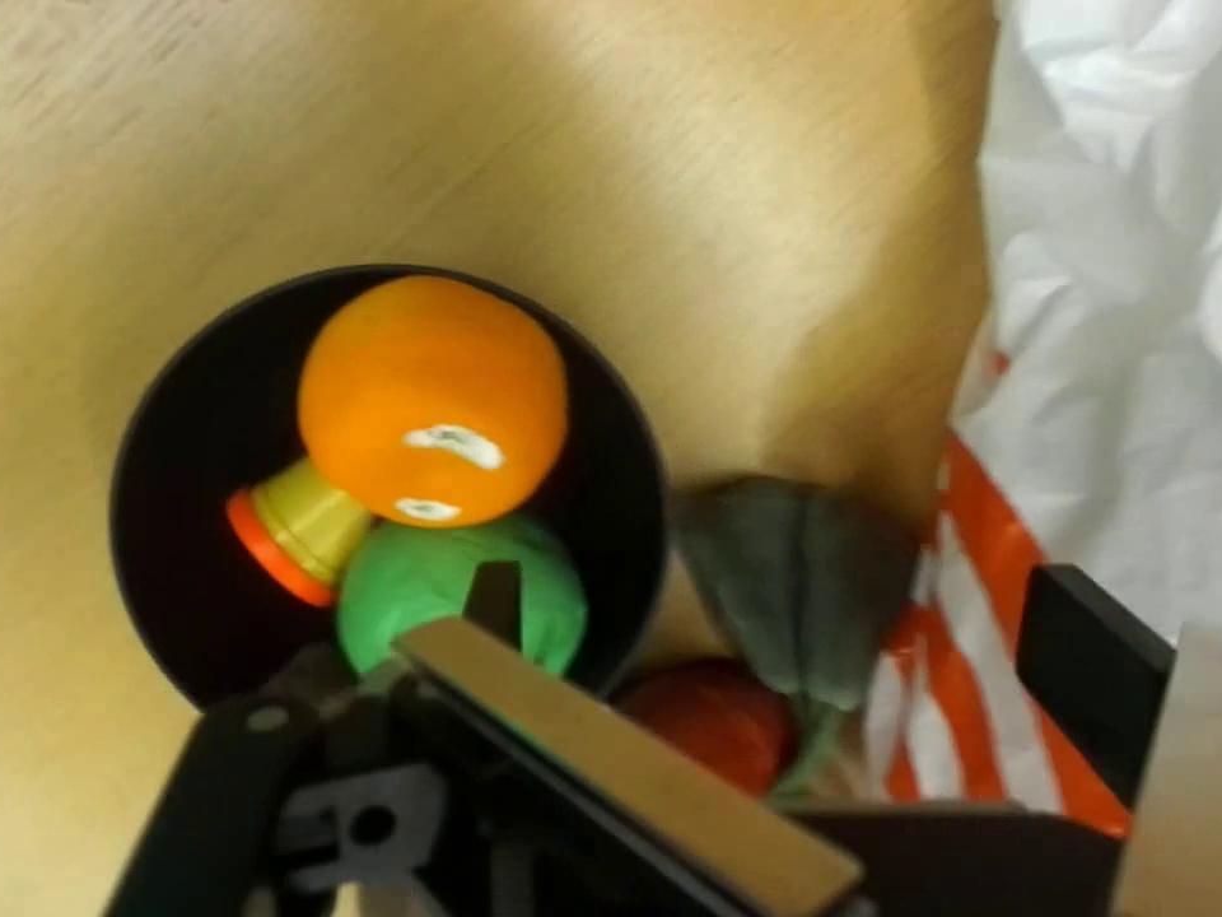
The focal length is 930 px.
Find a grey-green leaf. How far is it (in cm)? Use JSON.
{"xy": [798, 575], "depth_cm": 34.6}
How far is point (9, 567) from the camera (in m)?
0.359
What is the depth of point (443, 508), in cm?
25.7
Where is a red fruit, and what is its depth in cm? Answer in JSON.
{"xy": [716, 718], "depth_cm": 33.1}
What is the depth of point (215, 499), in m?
0.315
